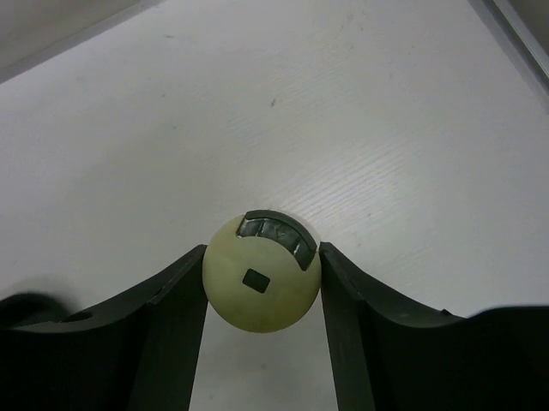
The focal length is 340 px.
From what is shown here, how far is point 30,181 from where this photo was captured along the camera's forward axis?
294 mm

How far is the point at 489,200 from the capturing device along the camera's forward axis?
25.9cm

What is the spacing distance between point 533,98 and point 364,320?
11.75 inches

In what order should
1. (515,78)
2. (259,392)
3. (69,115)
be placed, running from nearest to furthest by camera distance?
(259,392)
(515,78)
(69,115)

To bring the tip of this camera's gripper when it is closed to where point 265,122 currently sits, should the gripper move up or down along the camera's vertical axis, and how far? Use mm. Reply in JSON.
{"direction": "up", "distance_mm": 92}

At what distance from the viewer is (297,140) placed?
0.918 feet

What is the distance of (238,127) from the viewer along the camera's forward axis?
28.7 cm

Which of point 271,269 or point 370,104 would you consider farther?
point 370,104

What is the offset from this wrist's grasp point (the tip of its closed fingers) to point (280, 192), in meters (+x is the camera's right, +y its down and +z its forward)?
(0.008, -0.032, 0.125)

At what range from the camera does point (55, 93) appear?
1.009ft

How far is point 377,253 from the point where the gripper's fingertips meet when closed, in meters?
0.139

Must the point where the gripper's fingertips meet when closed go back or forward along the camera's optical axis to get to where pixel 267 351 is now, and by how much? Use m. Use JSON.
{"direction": "forward", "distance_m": 0.105}

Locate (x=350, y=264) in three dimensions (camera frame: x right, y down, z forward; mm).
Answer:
(25, 19, 114)

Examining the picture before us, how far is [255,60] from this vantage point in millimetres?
296

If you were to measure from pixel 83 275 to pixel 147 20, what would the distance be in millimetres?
238

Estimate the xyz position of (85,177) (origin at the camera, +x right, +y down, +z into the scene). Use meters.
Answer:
(-0.165, -0.027, 0.291)

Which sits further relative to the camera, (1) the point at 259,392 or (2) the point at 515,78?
(2) the point at 515,78

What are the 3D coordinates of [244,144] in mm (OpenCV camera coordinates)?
(-26, -54, 283)

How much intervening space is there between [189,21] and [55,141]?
0.536 ft

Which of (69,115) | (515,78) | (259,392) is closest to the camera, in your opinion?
(259,392)

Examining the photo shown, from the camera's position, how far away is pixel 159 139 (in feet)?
0.954

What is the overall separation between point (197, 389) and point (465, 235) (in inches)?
9.25

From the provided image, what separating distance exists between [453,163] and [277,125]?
0.145 metres

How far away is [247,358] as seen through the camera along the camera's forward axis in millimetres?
254

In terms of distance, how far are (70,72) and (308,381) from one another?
0.339m

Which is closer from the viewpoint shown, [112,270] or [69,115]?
[112,270]

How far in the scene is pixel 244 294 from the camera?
0.403 feet
